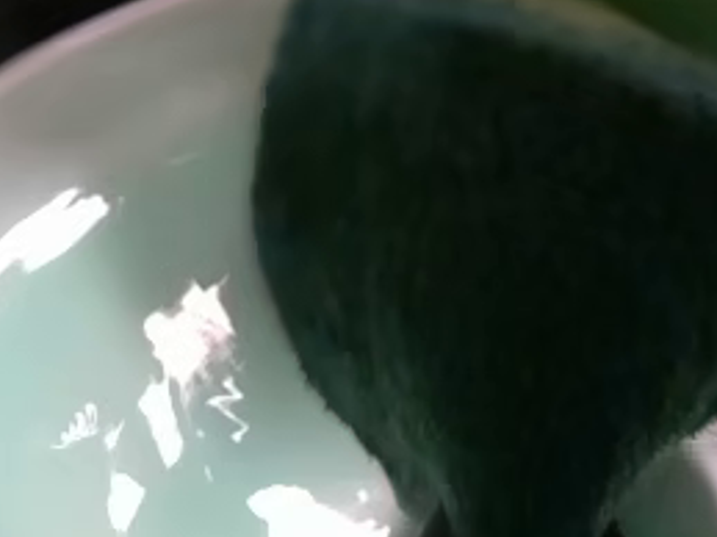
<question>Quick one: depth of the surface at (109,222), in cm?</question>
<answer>It's 11.0 cm away.</answer>
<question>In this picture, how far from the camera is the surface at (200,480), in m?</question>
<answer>It's about 0.118 m away.</answer>
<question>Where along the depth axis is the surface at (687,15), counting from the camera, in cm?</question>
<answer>I'd say 9.4 cm.</answer>
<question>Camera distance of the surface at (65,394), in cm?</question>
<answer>Maybe 11.7 cm.</answer>
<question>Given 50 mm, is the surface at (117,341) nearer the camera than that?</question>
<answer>no</answer>
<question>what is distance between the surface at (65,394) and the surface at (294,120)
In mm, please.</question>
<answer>I'd say 47 mm.</answer>
